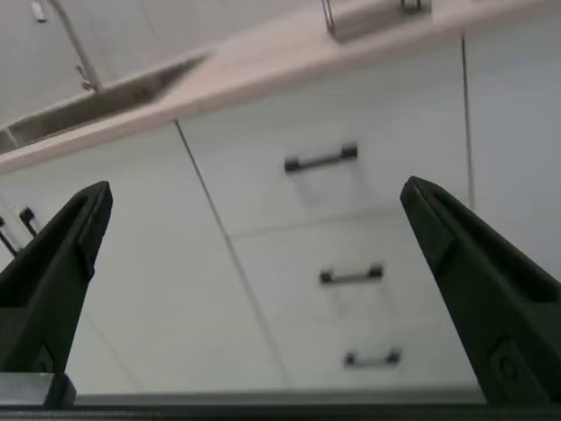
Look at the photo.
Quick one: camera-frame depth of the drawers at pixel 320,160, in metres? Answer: 0.536 metres
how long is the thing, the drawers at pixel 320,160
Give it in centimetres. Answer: 36.1 centimetres
